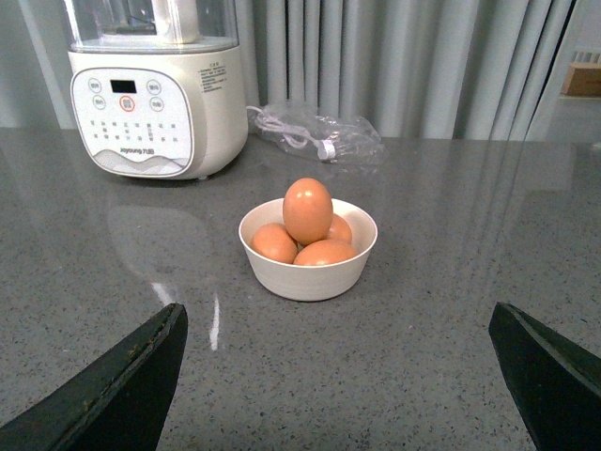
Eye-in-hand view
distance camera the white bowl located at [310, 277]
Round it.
about 0.28 meters
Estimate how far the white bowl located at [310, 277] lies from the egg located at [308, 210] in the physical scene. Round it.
about 0.06 meters
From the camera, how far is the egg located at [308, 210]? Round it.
about 0.30 meters
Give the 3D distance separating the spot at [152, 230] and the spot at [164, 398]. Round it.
about 0.35 meters
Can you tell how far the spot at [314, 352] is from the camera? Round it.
about 0.27 meters
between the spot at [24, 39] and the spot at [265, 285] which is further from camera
the spot at [24, 39]
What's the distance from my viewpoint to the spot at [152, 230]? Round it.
about 0.41 meters
